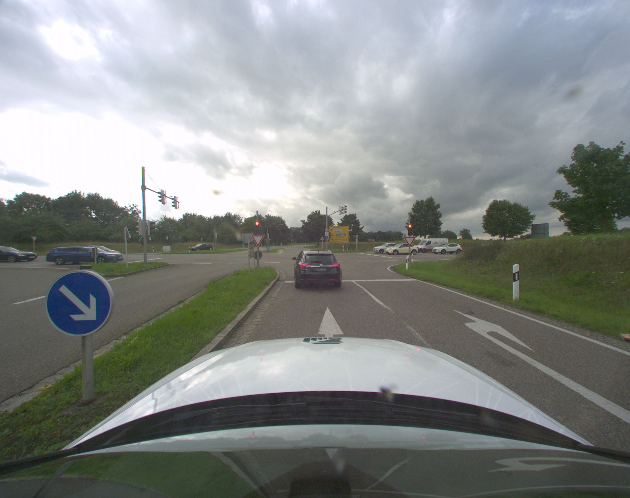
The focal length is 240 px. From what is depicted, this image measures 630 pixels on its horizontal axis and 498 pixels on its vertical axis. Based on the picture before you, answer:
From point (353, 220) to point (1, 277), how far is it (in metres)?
51.4

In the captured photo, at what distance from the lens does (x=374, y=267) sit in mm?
17833

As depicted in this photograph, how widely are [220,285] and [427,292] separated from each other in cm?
706

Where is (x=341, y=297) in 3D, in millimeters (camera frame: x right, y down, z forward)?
(762, 1752, 8294)

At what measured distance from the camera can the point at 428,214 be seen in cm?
5106

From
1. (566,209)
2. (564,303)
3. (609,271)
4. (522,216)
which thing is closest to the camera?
(564,303)

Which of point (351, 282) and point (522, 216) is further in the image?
point (522, 216)

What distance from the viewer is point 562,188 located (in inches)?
604

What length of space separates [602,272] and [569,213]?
10.3 meters

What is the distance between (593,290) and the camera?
265 inches

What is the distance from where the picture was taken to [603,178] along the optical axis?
12887 millimetres

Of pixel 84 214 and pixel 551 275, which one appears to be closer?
pixel 551 275

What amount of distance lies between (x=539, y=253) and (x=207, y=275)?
16.2 m

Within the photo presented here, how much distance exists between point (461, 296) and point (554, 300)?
247cm

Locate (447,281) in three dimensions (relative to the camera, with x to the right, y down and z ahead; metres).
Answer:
(5.46, 1.41, 10.05)

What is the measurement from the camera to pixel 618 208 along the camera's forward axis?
12926 millimetres

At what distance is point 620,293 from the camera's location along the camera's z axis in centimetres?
629

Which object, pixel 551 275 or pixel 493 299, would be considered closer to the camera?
pixel 493 299

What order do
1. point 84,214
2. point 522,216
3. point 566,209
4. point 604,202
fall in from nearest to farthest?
point 604,202 < point 566,209 < point 522,216 < point 84,214

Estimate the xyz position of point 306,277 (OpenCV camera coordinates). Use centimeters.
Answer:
(-45, 107, 844)

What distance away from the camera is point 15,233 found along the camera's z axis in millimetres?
38940

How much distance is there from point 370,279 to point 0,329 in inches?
448

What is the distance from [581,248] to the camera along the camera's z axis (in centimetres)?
875
